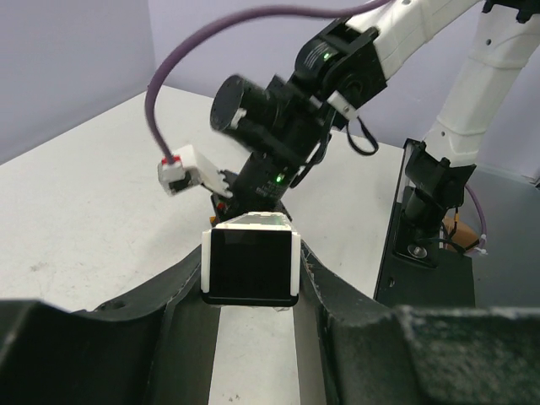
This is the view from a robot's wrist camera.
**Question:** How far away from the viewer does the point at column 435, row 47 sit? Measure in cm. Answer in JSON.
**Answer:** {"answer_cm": 66.6}

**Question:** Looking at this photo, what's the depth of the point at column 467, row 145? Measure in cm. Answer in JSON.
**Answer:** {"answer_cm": 44.3}

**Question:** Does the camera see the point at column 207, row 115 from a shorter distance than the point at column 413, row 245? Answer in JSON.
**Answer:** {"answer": false}

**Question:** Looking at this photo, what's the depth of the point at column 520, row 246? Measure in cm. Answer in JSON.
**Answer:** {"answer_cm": 56.3}

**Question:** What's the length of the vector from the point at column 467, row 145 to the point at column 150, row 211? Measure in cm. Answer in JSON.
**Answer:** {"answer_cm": 48.5}

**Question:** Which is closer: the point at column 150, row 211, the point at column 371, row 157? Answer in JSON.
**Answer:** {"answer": "point at column 150, row 211"}

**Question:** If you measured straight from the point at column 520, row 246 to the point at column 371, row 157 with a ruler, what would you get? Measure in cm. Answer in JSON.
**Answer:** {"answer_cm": 32.3}

